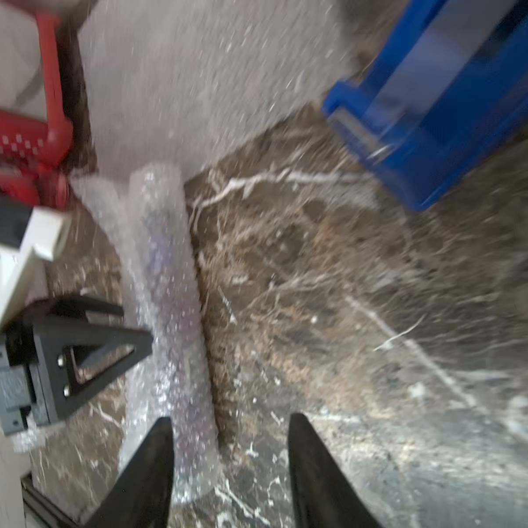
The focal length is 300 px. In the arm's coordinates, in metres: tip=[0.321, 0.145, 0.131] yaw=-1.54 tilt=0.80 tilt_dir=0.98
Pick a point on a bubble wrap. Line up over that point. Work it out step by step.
Bubble wrap: pixel (142, 217)
Spot straight below the gripper: (355, 342)
Offset right in the image ≈ -0.162 m
Offset up in the image ≈ 0.081 m
Image right, in the arm's axes = (cos(yaw), sin(yaw)) = (cos(-1.54), sin(-1.54)) = (0.031, -1.000)
Image up, in the arm's axes = (-sin(yaw), cos(yaw)) = (1.000, 0.031)
Move = offset right × image right + offset up × image up = -0.162 × (0.031, -1.000) + 0.081 × (1.000, 0.031) = (0.076, 0.165) m
Target = tip + move = (0.321, 0.145) + (0.076, 0.165) = (0.397, 0.310) m
Distance to move = √(0.076² + 0.165²) = 0.182 m
Lined up before the move (within 0.02 m)? 0.182 ≥ 0.02, so no
